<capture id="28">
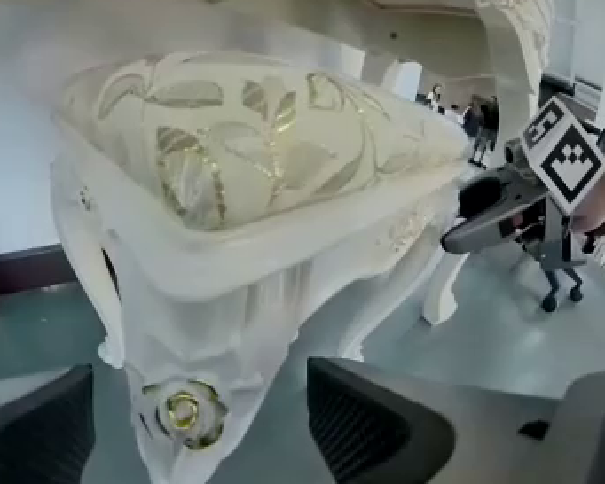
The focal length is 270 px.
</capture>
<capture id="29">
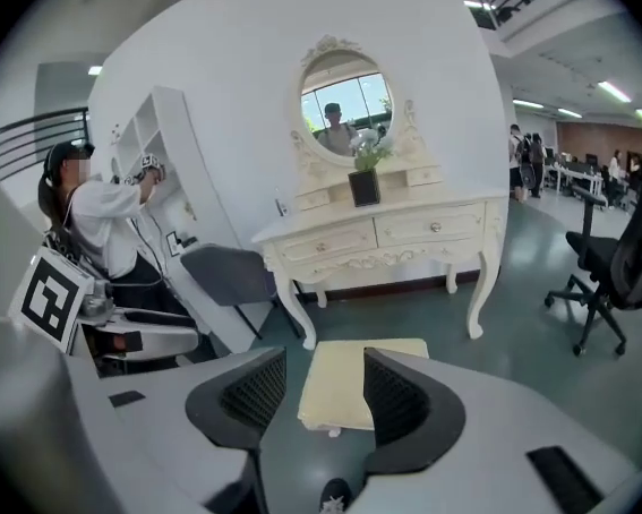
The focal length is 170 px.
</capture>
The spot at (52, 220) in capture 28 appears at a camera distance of 0.346 meters.
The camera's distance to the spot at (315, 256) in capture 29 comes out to 0.695 meters.
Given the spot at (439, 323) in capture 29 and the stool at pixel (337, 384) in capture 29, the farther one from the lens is the spot at (439, 323) in capture 29.
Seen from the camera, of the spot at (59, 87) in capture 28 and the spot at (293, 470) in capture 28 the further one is the spot at (293, 470) in capture 28.
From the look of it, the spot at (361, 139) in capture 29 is 0.549 meters from the camera.
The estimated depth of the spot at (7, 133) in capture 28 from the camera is 0.221 meters.
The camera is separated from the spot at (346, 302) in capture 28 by 0.673 meters.
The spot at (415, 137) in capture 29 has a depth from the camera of 0.697 meters.
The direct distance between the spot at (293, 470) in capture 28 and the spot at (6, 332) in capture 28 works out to 0.560 meters.
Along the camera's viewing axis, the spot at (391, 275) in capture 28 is 0.375 meters out.
